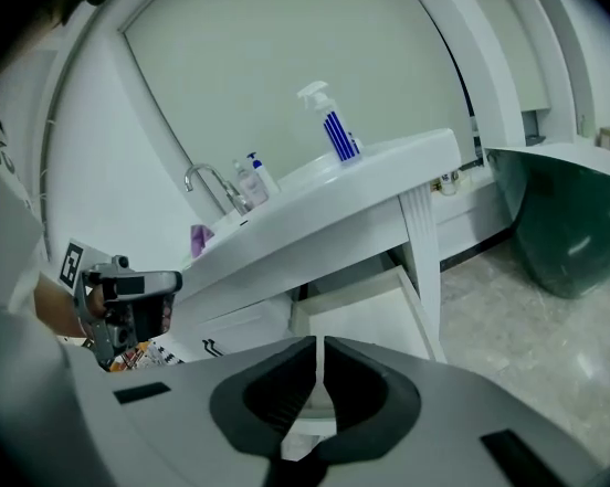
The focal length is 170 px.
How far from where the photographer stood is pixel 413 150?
14.9cm

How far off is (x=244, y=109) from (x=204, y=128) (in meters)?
0.23

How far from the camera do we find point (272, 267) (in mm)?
276

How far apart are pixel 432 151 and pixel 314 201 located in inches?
5.80

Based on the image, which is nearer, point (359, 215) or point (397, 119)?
point (359, 215)

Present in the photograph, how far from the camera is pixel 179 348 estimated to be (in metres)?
0.49

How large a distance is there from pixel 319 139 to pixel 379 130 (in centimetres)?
30.0

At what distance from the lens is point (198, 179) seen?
0.84 meters

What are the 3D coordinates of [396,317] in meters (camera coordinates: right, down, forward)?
(0.180, 0.147, 0.284)

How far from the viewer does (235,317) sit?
1.171ft

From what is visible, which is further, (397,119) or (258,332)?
(397,119)

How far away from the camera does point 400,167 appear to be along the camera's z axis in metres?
0.16

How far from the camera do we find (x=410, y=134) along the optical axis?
68.7cm

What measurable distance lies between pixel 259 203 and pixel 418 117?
0.89 m

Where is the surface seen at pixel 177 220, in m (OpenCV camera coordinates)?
(-0.669, -0.130, 0.776)

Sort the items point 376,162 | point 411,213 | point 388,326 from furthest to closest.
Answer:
point 388,326
point 411,213
point 376,162

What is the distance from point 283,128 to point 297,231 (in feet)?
2.46

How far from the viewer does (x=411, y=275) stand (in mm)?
300

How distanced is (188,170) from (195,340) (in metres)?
0.56

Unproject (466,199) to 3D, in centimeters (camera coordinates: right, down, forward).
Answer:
(77.7, -23.4, 59.3)

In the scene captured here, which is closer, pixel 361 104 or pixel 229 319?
pixel 229 319

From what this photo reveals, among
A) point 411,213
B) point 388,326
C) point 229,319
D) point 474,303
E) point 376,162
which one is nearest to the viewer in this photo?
point 376,162

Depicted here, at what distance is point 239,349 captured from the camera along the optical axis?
1.433 ft
